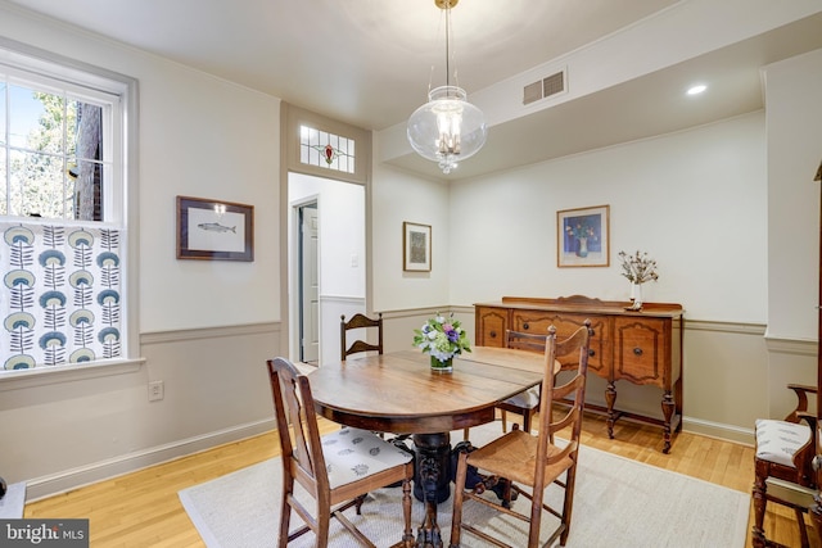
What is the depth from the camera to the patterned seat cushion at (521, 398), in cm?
232.0
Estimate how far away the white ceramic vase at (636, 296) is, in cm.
321.7
